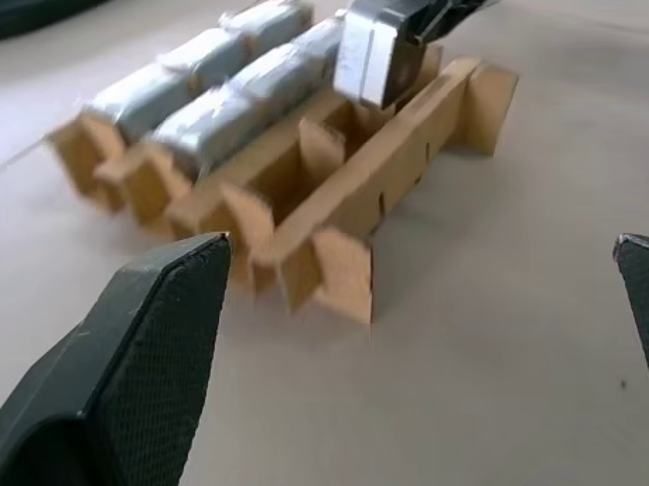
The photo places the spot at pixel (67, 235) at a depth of 26.2 cm.
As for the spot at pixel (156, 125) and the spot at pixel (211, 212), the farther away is the spot at pixel (156, 125).
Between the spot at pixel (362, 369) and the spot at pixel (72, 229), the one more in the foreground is the spot at pixel (362, 369).
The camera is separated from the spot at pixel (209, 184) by 23.7 cm.
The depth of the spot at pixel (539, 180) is 27.9 cm.
